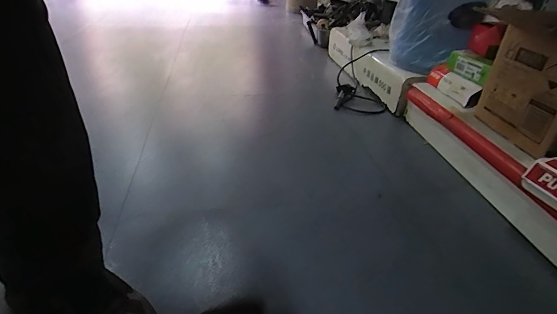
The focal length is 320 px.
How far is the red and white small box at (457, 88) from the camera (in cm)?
94.9
